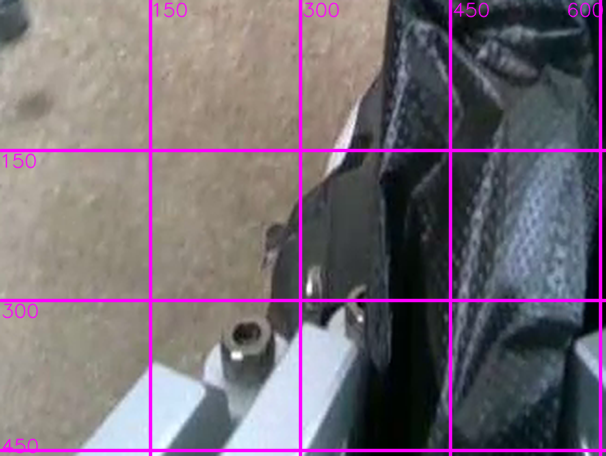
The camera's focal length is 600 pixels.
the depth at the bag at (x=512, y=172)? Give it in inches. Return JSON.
{"answer_in": 3.2}
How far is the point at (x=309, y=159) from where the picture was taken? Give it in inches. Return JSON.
{"answer_in": 15.6}
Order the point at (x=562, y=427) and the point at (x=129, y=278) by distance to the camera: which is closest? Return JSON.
{"answer": "point at (x=562, y=427)"}
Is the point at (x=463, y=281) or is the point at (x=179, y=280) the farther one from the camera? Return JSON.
{"answer": "point at (x=179, y=280)"}
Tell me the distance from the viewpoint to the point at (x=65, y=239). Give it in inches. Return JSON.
{"answer_in": 13.6}
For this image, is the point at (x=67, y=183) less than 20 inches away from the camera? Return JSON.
{"answer": true}
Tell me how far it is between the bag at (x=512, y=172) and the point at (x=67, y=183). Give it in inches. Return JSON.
{"answer_in": 12.2}
